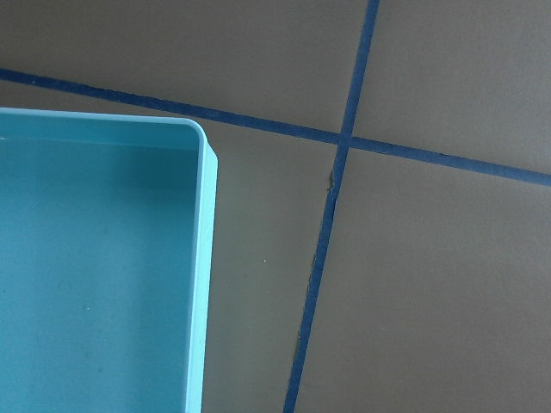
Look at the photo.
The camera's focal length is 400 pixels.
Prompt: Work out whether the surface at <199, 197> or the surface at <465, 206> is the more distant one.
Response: the surface at <465, 206>

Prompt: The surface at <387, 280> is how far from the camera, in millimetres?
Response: approx. 363 mm

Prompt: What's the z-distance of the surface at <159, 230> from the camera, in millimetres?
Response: approx. 362 mm

